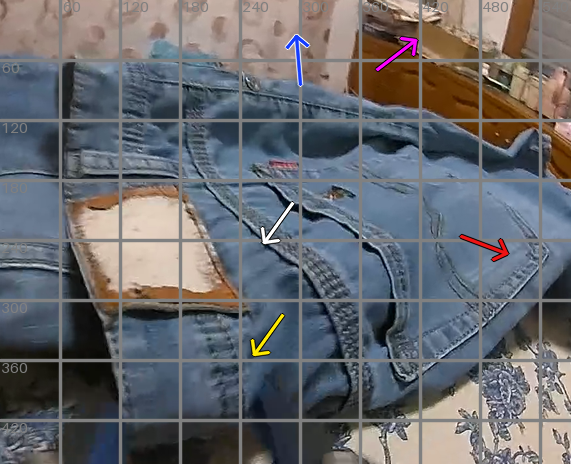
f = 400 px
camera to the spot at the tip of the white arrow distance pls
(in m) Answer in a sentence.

In camera coordinates, the spot at the tip of the white arrow has a depth of 0.151m.

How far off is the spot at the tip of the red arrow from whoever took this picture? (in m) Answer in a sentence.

Measured from the camera, the spot at the tip of the red arrow is 0.206m away.

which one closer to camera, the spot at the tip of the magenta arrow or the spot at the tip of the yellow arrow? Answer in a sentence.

Between the spot at the tip of the yellow arrow and the spot at the tip of the magenta arrow, the nearer to the camera turns out to be the spot at the tip of the yellow arrow.

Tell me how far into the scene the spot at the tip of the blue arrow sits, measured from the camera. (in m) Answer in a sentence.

The distance between the camera and the spot at the tip of the blue arrow comes out to 1.960m.

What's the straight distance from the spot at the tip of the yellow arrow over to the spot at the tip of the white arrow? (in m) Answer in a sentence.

The direct distance between the spot at the tip of the yellow arrow and the spot at the tip of the white arrow works out to 0.048m.

